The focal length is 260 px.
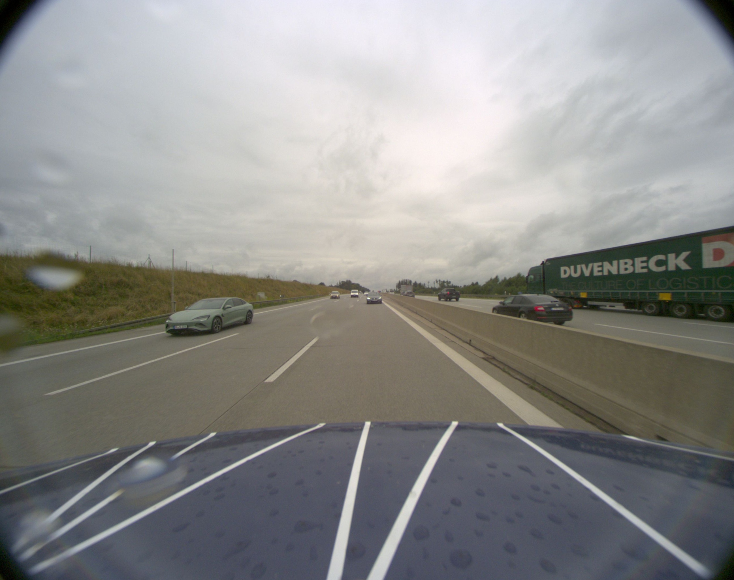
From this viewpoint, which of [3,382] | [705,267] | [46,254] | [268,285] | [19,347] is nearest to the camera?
[3,382]

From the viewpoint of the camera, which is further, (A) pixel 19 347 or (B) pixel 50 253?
(B) pixel 50 253

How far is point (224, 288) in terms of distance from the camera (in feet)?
104

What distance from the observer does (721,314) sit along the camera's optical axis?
1115 centimetres

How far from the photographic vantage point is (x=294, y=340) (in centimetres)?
917

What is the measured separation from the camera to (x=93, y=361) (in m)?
7.12

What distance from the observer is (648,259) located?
45.4 ft

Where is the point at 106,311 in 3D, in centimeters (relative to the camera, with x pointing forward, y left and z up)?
(1621, 1646, -116)

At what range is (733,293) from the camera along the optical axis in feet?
34.9

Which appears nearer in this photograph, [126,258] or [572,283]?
[572,283]

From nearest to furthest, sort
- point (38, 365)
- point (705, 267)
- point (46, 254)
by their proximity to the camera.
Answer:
point (38, 365), point (705, 267), point (46, 254)

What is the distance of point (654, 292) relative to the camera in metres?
13.6

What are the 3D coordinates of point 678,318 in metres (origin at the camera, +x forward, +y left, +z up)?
(13.22, -15.92, -1.30)

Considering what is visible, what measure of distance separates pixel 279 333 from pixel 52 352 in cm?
710

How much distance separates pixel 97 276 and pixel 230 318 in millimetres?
14505

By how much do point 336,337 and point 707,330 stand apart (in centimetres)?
1411

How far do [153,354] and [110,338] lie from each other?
19.9 ft

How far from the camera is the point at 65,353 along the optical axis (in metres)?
8.31

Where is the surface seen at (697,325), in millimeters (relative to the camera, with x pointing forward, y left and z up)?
(10991, -14042, -1402)

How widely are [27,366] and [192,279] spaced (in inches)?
918

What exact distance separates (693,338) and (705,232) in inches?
253

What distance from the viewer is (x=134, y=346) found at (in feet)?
29.9

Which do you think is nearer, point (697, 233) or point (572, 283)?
point (697, 233)
